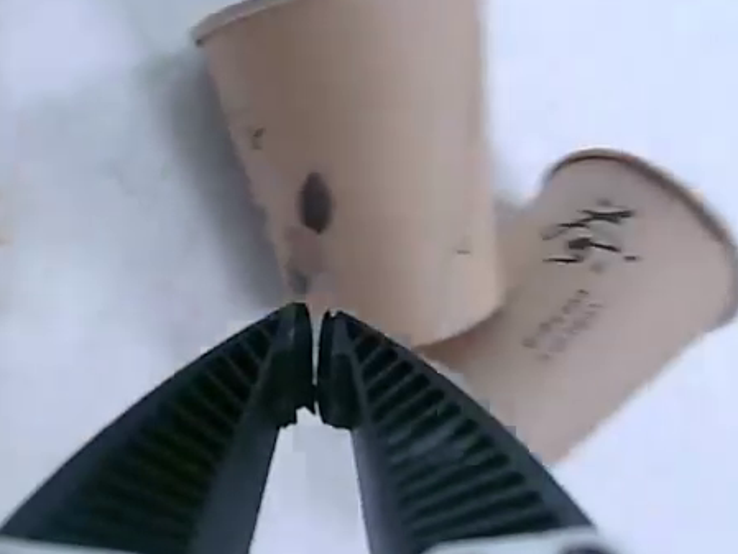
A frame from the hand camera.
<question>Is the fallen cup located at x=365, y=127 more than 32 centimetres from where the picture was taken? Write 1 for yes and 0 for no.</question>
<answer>0</answer>
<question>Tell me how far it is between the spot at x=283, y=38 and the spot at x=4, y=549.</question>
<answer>about 11.8 centimetres</answer>
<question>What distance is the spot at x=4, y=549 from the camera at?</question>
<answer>about 7.8 centimetres</answer>
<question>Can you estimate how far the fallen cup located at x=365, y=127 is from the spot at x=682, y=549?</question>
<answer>about 24.6 centimetres</answer>
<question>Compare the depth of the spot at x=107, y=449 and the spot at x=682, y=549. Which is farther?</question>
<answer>the spot at x=682, y=549</answer>
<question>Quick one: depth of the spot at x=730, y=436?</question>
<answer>about 34.9 centimetres</answer>
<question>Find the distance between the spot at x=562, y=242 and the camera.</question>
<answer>about 21.7 centimetres</answer>
